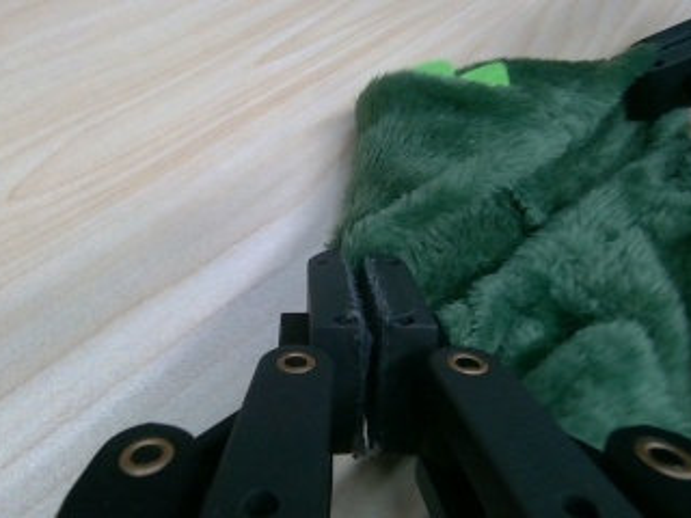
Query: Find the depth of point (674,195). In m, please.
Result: 0.112 meters
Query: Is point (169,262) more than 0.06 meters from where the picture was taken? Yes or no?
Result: yes
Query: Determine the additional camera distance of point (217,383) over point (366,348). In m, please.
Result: 0.032 meters
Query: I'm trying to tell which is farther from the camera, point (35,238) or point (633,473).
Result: point (35,238)
